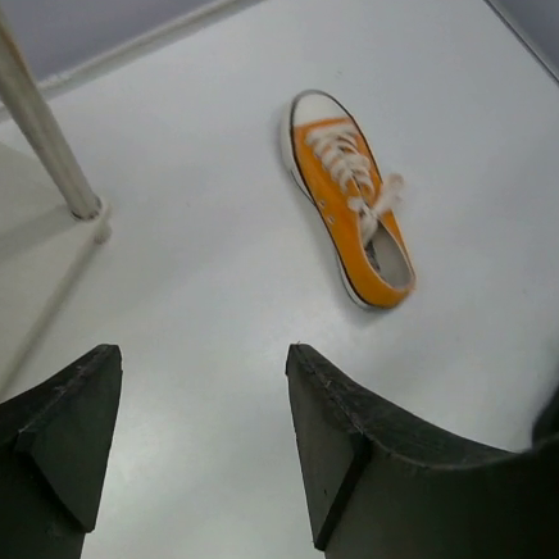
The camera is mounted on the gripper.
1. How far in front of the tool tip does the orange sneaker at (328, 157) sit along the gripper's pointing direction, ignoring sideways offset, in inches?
I'd say 13.0 inches.
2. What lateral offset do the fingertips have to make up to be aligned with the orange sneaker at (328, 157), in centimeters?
11.0 centimeters to the right or so.
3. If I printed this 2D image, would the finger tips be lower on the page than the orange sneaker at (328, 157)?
Yes.
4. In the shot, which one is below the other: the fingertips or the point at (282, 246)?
The fingertips appear below the point at (282, 246) in the shot.
